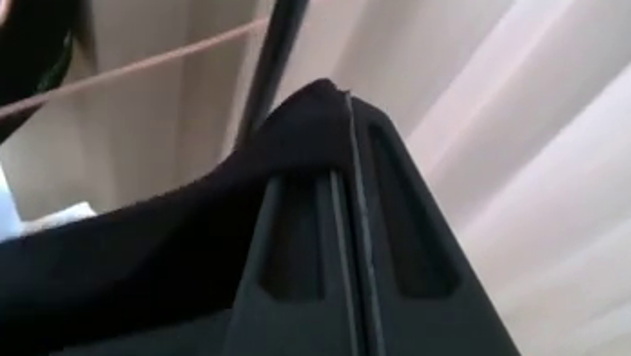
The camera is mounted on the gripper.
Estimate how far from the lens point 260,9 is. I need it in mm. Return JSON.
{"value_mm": 662}
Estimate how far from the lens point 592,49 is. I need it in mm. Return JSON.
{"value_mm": 626}
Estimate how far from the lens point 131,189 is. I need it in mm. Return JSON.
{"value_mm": 1127}
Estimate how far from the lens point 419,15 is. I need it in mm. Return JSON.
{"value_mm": 640}
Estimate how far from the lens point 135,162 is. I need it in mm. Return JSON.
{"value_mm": 1057}
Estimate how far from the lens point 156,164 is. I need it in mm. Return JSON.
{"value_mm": 1094}
